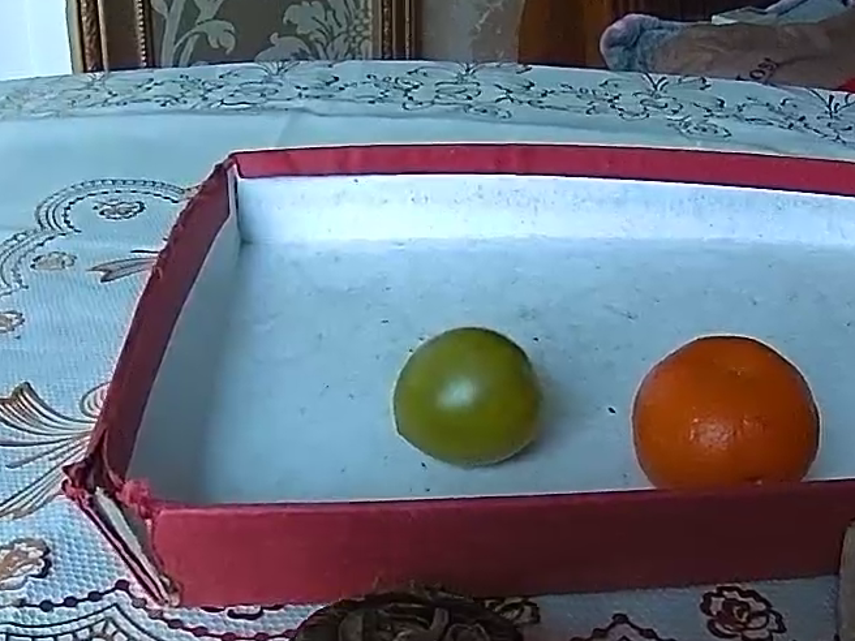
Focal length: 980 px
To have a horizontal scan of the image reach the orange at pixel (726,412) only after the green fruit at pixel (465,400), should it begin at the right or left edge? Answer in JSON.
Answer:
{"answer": "left"}
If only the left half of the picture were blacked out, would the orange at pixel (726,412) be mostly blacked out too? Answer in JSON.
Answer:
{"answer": "no"}
